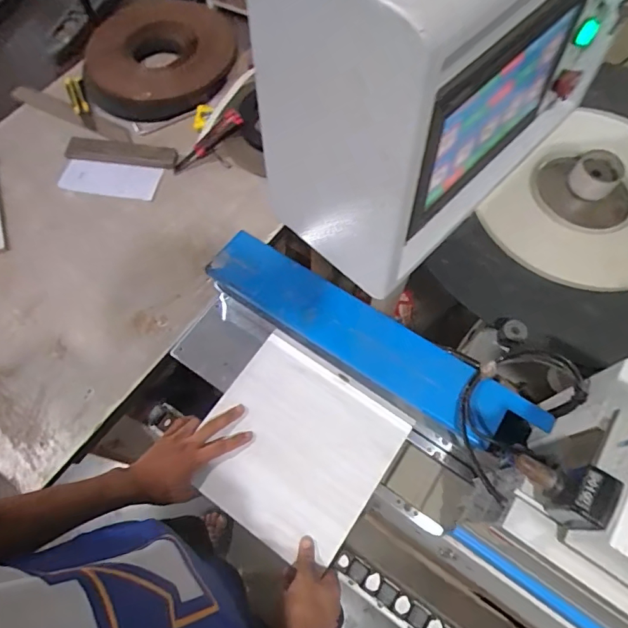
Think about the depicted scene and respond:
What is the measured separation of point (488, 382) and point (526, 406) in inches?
2.46

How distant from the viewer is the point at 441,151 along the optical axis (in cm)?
44.7

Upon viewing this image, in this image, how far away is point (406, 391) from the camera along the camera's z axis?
0.718 metres

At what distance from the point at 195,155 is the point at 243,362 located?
1.592ft

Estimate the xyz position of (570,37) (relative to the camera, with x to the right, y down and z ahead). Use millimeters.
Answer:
(299, -321, 539)

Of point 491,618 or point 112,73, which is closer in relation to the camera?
point 112,73

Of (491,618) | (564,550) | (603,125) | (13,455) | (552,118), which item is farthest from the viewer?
(491,618)

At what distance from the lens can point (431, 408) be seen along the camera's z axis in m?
0.704

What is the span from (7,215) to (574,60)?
104.0 cm

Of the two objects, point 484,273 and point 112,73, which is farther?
point 112,73

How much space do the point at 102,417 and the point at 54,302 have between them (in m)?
0.251

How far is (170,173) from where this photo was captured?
3.209 ft

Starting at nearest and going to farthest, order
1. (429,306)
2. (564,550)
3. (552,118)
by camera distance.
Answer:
(564,550) < (552,118) < (429,306)

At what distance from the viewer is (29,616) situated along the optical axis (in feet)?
0.924

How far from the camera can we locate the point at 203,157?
3.256ft

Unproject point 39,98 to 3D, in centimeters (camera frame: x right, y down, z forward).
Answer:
(-60.5, -47.7, 102.3)

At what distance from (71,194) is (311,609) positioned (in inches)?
34.93

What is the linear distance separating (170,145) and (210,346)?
1.515 feet

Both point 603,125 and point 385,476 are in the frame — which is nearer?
point 385,476

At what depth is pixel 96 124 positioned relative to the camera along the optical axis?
97.9 cm

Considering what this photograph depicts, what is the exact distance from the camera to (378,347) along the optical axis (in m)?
0.731

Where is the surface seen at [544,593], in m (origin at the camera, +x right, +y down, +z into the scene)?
(0.296, 0.359, 0.596)

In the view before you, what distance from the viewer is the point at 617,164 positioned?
908 mm
